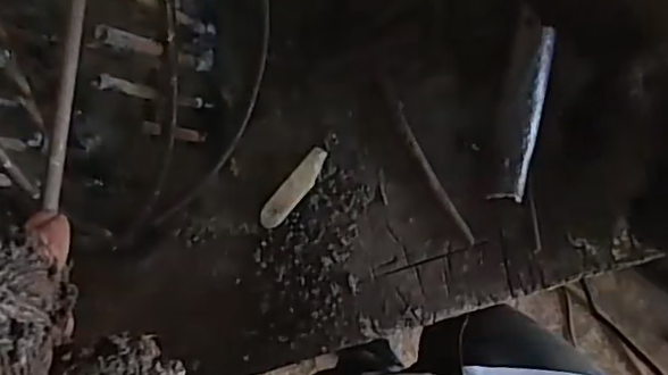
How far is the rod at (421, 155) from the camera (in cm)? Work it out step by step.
Endpoints: (378, 78), (469, 245)
True size ≈ 9.6 cm
Apparent size = sqrt((469 - 378)^2 + (245 - 78)^2) = 190 px
Focal length ≈ 650 px
Depth = focal length * true size / apparent size = 650 * 9.6 / 190 = 32.8 cm
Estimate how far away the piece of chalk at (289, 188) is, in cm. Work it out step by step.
Endpoints: (326, 151), (262, 226)
True size ≈ 5.1 cm
Apparent size = sqrt((326 - 262)^2 + (226 - 151)^2) = 99 px
Depth = focal length * true size / apparent size = 650 * 5.1 / 99 = 33.5 cm
